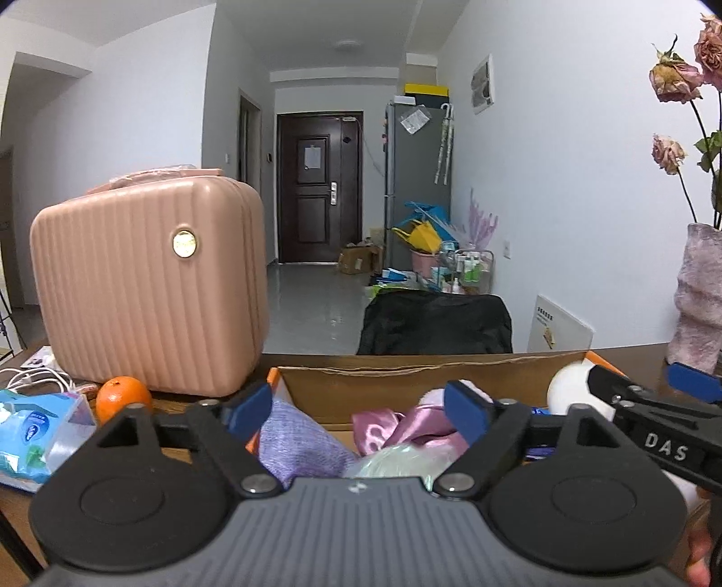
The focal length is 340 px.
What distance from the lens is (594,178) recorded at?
87.3 centimetres

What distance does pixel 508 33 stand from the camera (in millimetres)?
1236

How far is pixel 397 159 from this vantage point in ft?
8.64

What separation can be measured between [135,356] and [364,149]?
14.427 feet

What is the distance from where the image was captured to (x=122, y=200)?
259 millimetres

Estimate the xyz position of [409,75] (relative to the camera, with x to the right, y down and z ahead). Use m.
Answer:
(0.536, -2.403, 2.972)

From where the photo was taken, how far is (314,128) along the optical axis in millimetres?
4102

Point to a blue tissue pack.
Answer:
(32,434)

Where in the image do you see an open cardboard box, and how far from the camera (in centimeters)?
(406,370), 29.7 centimeters

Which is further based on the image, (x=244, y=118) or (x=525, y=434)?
(x=244, y=118)

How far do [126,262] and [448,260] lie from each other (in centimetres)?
183.7

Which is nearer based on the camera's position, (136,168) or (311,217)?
(136,168)

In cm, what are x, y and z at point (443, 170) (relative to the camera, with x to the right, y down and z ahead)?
(71.3, -112.1, 266.1)

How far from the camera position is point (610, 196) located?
808 millimetres

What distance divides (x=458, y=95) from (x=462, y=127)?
1.053 ft

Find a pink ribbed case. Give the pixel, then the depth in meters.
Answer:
[149, 280], 0.284 meters

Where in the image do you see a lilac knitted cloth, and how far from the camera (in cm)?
(293,443), 18.2 cm

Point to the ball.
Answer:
(569,393)

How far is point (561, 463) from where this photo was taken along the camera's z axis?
0.06 meters

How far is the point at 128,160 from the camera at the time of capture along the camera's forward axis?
2.13 meters

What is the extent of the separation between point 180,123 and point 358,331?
215.2 cm

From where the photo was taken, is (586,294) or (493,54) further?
(493,54)
